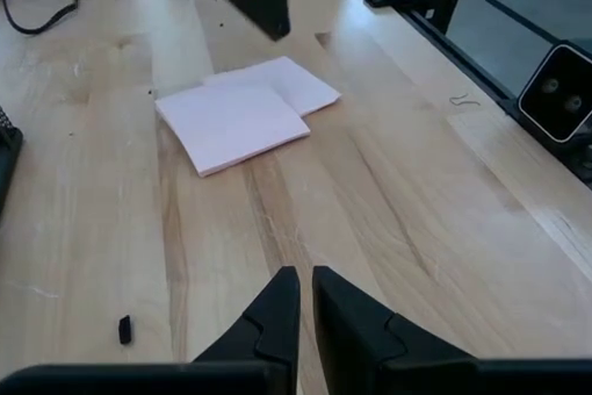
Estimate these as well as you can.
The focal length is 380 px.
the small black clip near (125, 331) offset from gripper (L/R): Left 7.0 cm
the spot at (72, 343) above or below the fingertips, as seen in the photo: Below
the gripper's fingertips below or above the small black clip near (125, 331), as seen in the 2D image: Above
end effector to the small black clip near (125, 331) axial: 3.6 cm
